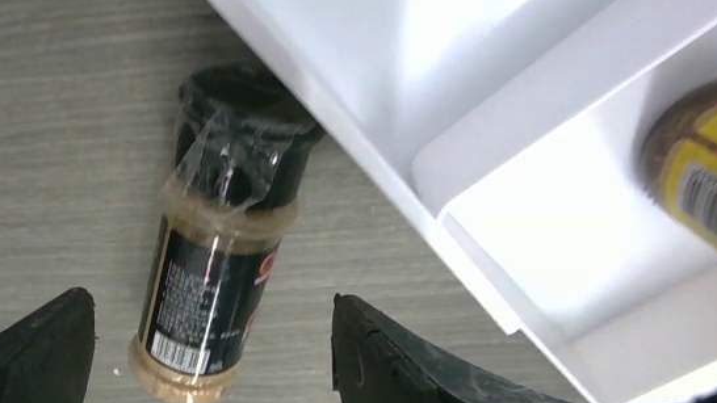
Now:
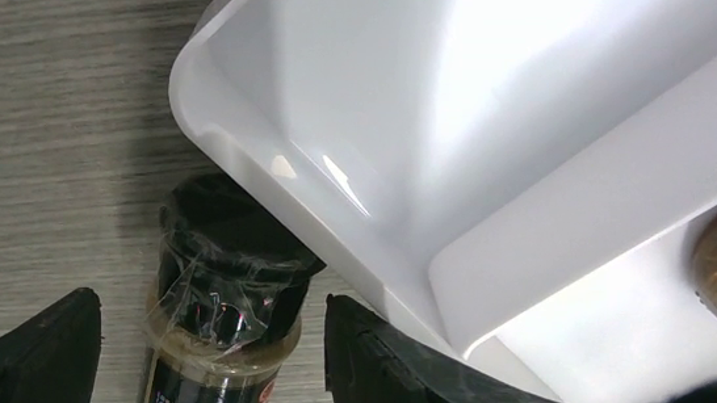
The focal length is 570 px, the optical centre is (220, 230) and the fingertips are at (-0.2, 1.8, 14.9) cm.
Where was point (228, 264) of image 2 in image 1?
[238, 123]
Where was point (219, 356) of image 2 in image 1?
[226, 216]
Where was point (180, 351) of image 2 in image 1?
[192, 216]
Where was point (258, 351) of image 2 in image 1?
[261, 217]
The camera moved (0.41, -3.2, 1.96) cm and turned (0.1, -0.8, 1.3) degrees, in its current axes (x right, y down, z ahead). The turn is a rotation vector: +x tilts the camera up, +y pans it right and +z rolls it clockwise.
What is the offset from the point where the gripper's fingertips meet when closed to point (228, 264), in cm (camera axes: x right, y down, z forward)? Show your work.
Match in image 1: (238, 123)
Lens distortion: small
Without the rotation = (238, 123) rotated by (-0.1, 0.8, -1.3) degrees = (244, 124)
Shift in y = 124 - 264 = -140 px
Pixels from centre = 124 - 230 = -106 px
Depth = (focal length * move down - pixels from centre * move ahead) / shift = (570 * (-3.2) - (-106) * 1.96) / (-140) = (-1824 - (-207.76)) / (-140) = -1616.24 / (-140) = 11.5 cm
Right of the camera = (x - centre x) * depth / focal length = (228 - 220) * 11.5 / 570 = 0.2 cm
Down from the camera = (y - centre y) * depth / focal length = (264 - 230) * 11.5 / 570 = 0.7 cm
Offset = (right, down, depth) - fingertips = (0.2, 0.7, 11.5) - (-0.2, 1.8, 14.9) = (0.4, -1.1, -3.4) cm
Between the fingers? no
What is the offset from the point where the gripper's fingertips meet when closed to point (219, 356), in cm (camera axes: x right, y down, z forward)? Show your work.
Match in image 1: (226, 216)
Lens distortion: small
Without the rotation = (226, 216) rotated by (-0.1, 0.8, -1.3) degrees = (234, 217)
Shift in y = 217 - 356 = -139 px
Pixels from centre = 217 - 230 = -13 px
Depth = (focal length * move down - pixels from centre * move ahead) / shift = (570 * (-3.2) - (-13) * 1.96) / (-139) = (-1824 - (-25.48)) / (-139) = -1798.52 / (-139) = 12.9 cm
Right of the camera = (x - centre x) * depth / focal length = (219 - 220) * 12.9 / 570 = 0.0 cm
Down from the camera = (y - centre y) * depth / focal length = (356 - 230) * 12.9 / 570 = 2.9 cm
Offset = (right, down, depth) - fingertips = (0.0, 2.9, 12.9) - (-0.2, 1.8, 14.9) = (0.2, 1.1, -2.0) cm
Between the fingers? yes
